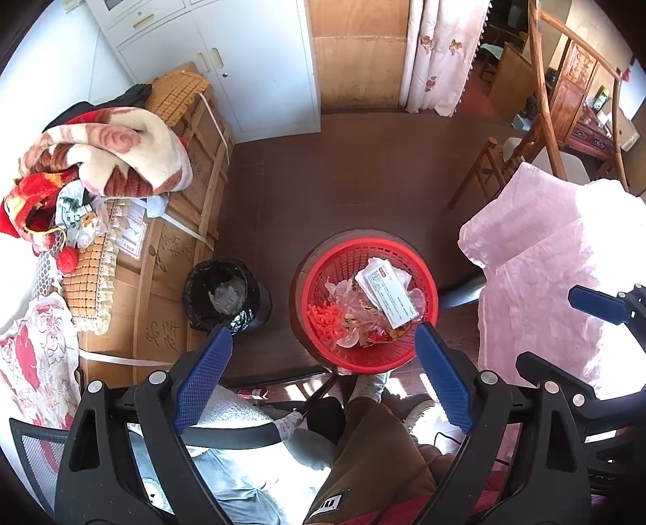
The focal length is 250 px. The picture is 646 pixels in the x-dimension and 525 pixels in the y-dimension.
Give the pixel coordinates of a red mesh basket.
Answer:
(347,261)

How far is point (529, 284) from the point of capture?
25.5 centimetres

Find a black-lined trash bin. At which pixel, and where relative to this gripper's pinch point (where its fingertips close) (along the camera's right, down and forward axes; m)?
[221,295], offset (-0.375, 0.102, 0.727)

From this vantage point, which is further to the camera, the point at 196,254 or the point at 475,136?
the point at 475,136

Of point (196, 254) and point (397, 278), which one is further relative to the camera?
point (196, 254)

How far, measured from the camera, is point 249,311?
74.3cm

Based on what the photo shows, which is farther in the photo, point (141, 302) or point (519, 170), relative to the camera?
point (141, 302)

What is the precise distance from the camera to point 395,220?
3.484 feet

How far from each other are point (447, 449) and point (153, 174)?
1.351 m

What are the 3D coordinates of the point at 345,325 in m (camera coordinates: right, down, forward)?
(0.033, 0.104, 0.374)

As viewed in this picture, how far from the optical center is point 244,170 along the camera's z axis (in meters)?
1.201

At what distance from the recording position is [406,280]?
40.9 centimetres

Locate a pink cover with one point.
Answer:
[558, 282]

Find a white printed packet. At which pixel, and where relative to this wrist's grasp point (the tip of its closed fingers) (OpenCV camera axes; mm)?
(384, 292), offset (99, 21, 257)

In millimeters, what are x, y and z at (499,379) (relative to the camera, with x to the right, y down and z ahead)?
(61, 42, 62)

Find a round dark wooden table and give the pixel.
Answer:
(298,290)

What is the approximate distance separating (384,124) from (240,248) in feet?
3.488

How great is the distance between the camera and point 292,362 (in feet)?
2.914

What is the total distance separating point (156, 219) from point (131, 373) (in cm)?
44.9

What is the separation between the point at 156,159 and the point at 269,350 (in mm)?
767

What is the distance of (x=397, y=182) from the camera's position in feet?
3.715

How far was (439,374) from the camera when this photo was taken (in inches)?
3.29
